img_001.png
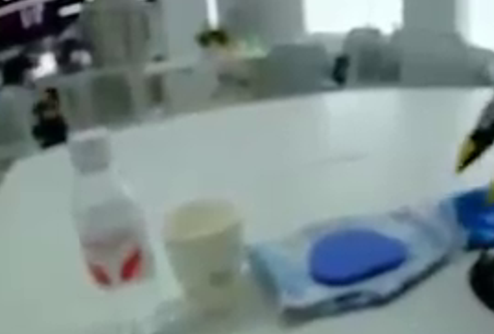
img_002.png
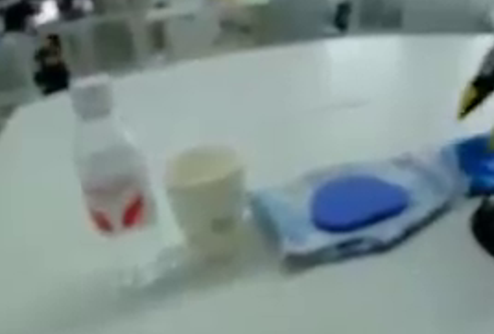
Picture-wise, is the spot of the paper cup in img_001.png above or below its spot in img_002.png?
below
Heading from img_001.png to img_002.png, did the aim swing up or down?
down
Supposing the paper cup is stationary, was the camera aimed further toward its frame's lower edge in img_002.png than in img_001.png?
yes
